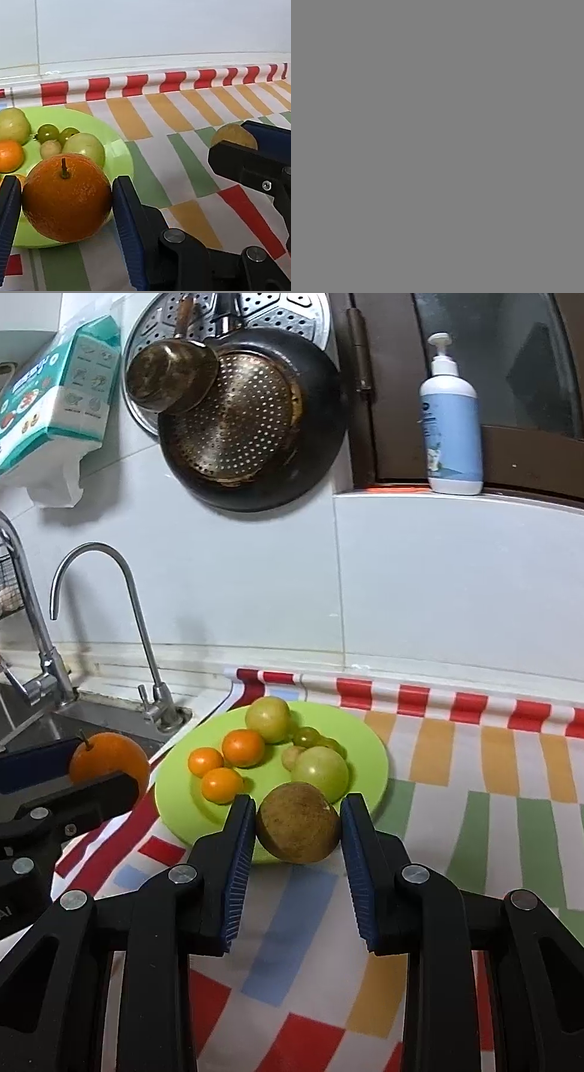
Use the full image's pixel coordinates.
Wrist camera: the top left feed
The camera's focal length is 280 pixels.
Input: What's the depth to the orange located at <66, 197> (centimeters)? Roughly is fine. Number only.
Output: 11
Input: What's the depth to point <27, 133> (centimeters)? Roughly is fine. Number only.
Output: 32
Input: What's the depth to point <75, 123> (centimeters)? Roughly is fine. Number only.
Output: 36
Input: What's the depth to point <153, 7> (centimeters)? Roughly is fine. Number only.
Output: 41
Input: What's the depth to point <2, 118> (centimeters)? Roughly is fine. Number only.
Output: 30
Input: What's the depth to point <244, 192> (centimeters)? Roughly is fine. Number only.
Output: 34
